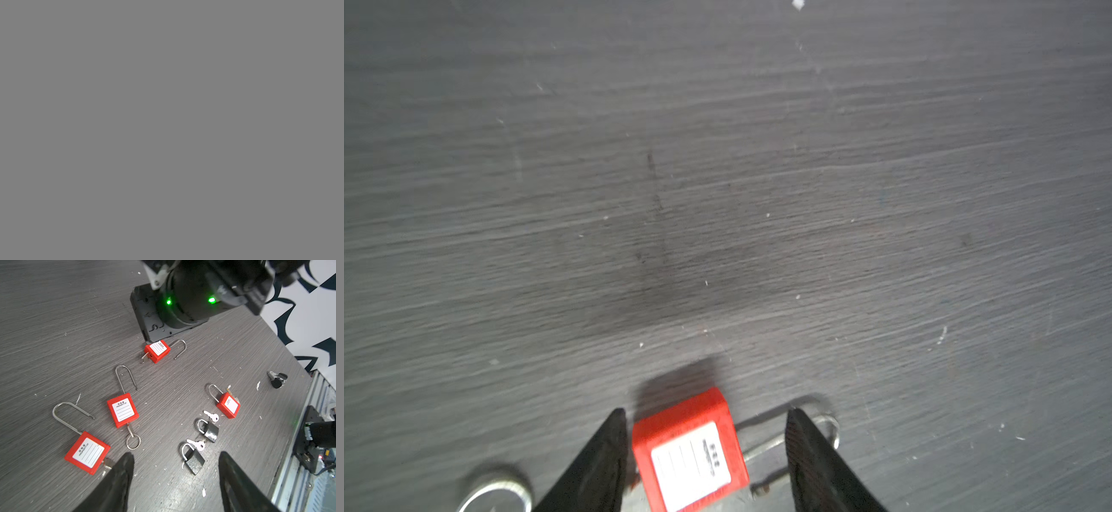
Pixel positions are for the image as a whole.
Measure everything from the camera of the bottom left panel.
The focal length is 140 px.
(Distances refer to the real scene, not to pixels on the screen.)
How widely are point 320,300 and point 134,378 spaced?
0.678 metres

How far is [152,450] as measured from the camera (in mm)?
258

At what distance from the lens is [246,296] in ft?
0.348

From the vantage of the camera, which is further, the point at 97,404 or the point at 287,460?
the point at 287,460

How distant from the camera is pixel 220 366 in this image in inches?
14.99

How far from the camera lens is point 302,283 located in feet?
1.531

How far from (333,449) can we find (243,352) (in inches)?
15.61

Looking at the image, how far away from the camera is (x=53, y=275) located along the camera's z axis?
12.03 inches

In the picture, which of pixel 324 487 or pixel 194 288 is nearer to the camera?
pixel 194 288

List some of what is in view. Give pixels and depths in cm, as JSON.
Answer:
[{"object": "long open shackle", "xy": [87, 453], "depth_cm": 21.0}, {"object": "steel key", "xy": [145, 357], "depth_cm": 31.4}, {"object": "small silver key", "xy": [196, 444], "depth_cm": 28.7}]

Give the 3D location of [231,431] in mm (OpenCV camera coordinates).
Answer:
(148, 99, 325)

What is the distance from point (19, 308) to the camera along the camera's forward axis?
26.2cm

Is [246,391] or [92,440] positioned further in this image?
[246,391]

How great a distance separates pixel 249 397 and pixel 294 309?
431 mm

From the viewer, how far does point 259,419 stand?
1.197 ft

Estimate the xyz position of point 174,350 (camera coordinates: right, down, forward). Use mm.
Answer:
(19, -84, 348)

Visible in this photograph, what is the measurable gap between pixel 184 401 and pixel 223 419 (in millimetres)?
106

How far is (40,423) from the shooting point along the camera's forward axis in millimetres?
221
